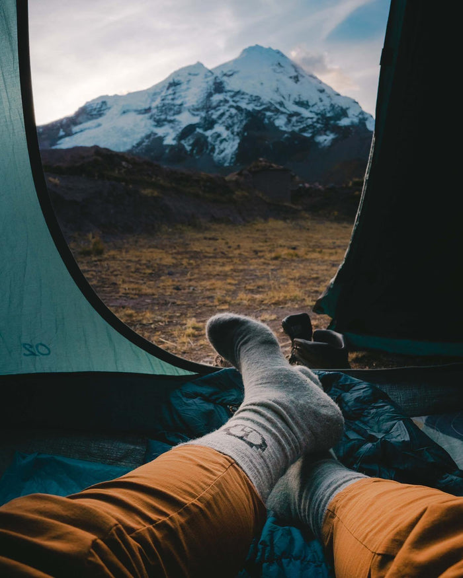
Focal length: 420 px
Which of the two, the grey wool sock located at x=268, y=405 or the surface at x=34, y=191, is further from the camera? the surface at x=34, y=191
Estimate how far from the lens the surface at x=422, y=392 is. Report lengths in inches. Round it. approx. 31in
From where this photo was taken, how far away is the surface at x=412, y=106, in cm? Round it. approx. 84cm
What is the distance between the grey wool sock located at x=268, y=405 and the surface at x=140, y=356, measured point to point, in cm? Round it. approx. 31cm
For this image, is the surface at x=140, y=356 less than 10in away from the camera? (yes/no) no
